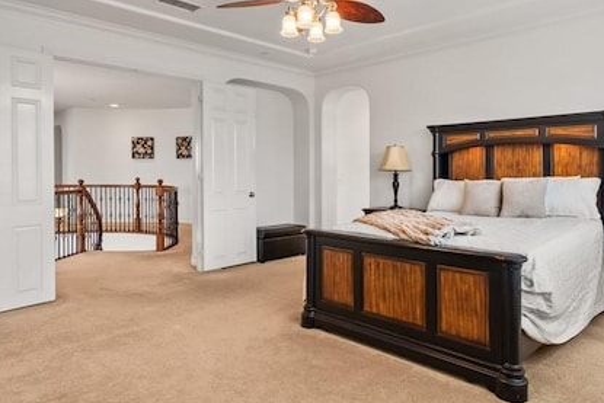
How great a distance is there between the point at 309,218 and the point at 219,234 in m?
1.62

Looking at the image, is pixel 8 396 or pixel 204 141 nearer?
pixel 8 396

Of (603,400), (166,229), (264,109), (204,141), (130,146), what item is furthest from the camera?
(130,146)

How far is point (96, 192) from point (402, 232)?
958 centimetres

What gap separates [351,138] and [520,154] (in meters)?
3.77

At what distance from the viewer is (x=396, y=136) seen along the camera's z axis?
5758 mm

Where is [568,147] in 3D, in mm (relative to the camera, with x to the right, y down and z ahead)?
(2525, -511, 4146)

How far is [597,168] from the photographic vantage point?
3.94m

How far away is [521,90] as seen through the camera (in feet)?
14.8

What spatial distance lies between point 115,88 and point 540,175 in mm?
7414

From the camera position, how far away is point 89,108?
37.3ft

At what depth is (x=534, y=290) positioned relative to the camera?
2.57 m

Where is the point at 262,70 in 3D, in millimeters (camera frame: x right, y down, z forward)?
(-529, -1801, 6230)

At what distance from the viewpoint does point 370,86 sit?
6050 millimetres

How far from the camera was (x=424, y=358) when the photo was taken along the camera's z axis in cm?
283

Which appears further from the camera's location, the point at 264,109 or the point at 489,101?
the point at 264,109

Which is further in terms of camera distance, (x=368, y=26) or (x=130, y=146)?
(x=130, y=146)

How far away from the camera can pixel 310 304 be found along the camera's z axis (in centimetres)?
361

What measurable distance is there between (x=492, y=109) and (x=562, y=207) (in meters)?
1.43

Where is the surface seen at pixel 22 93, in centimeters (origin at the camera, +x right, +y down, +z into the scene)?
(-244, -96, 418)

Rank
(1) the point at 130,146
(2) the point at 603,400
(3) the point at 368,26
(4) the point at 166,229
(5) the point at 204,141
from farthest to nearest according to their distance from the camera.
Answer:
(1) the point at 130,146 > (4) the point at 166,229 > (5) the point at 204,141 > (3) the point at 368,26 > (2) the point at 603,400

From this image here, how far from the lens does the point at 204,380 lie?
2787 mm

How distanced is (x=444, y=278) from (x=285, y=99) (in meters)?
5.01
